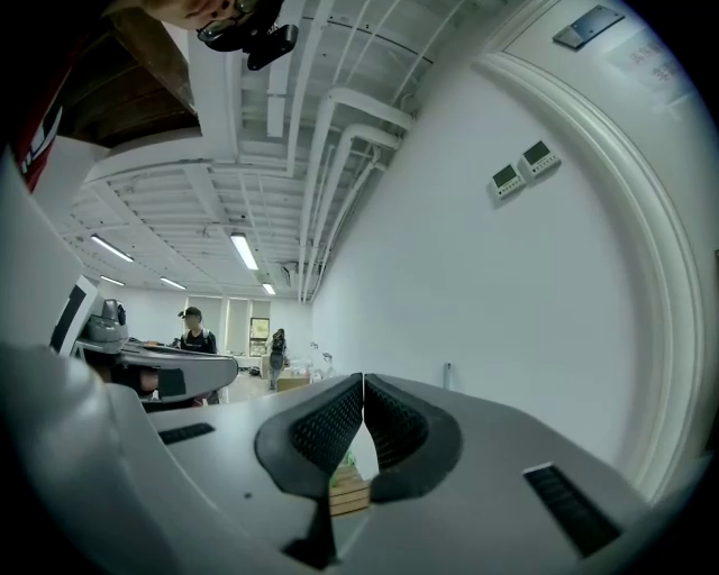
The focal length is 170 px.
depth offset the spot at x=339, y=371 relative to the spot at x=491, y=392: 168.0 centimetres
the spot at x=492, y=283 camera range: 42.0 centimetres
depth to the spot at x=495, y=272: 41.1 centimetres
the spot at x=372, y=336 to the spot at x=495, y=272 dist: 92.9 centimetres
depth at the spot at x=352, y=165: 134.9 centimetres
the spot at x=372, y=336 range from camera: 119.6 centimetres
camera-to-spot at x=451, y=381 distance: 51.4 centimetres
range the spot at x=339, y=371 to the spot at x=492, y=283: 206.4 centimetres
